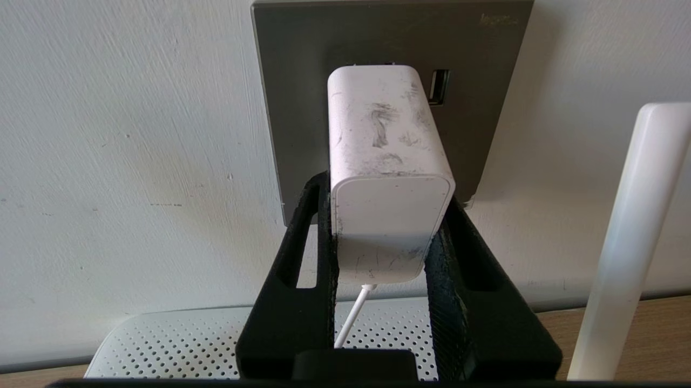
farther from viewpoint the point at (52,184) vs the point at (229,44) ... The point at (52,184)
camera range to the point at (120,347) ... 18.7 cm
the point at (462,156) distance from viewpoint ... 14.2 cm
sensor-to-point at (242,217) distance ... 16.3 cm
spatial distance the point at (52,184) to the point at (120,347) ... 9.5 cm
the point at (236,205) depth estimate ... 15.8 cm
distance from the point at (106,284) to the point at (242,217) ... 8.6 cm
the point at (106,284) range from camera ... 18.3 cm
